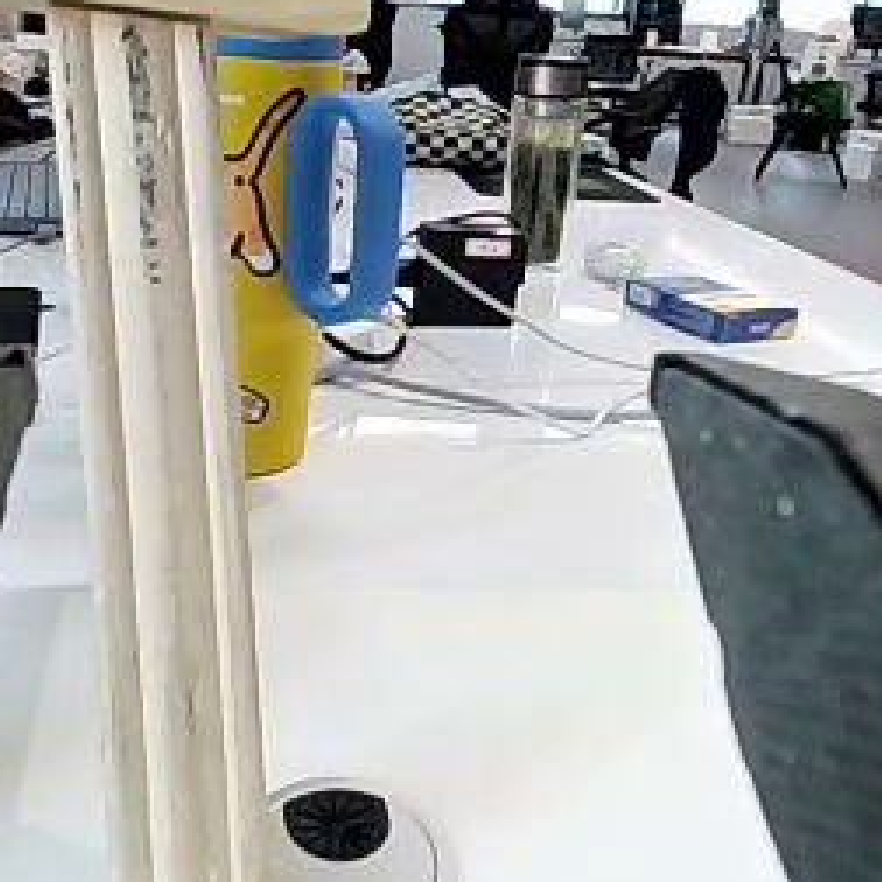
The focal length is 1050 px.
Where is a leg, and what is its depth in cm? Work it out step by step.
Pixel: (141, 152)
Edges: (91, 487), (241, 475)
Size in the image = sqrt((241 - 91)**2 + (487 - 475)**2) = 150 px
Actual size ~ 3.3 cm
Distance from the camera = focal length * actual size / size in the image = 1050 * 3.3 / 150 = 23.1 cm
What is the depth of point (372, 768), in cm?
31.5
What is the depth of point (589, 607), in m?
0.410
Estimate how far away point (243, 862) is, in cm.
24.3
